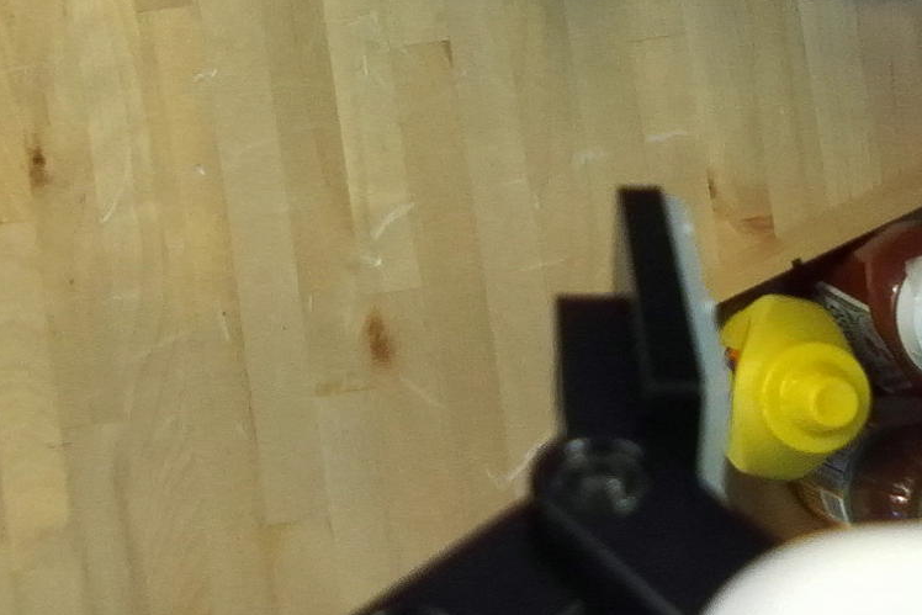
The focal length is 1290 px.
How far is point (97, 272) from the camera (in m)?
0.586
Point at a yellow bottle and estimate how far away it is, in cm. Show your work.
Position in the image: (798, 411)
Endpoints: (792, 297), (802, 476)
Apparent span = √((802 - 792)² + (476 - 297)²) = 179 px
Physical span ≈ 6.5 cm
Depth = focal length · physical span / apparent span = 1290 · 6.5 / 179 = 46.8 cm
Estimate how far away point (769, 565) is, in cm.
9.3
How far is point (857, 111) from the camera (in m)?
0.621
